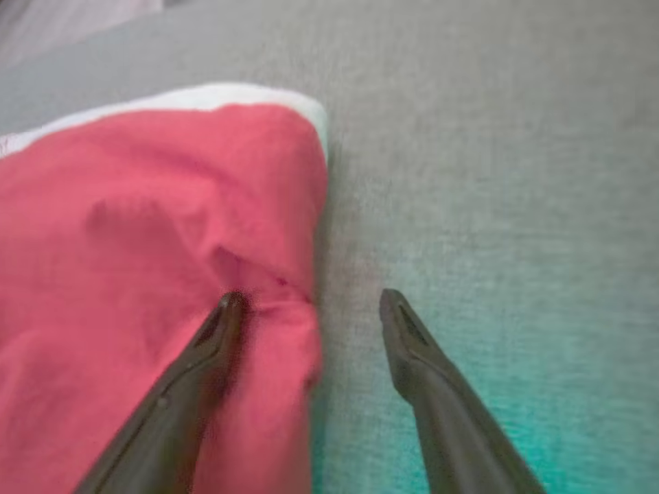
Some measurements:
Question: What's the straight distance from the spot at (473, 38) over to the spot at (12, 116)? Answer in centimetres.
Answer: 31.6cm.

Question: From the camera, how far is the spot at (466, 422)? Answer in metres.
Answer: 0.062m.

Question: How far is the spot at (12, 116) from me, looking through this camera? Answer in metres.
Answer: 0.242m.

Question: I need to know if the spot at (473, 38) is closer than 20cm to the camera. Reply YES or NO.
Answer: YES.

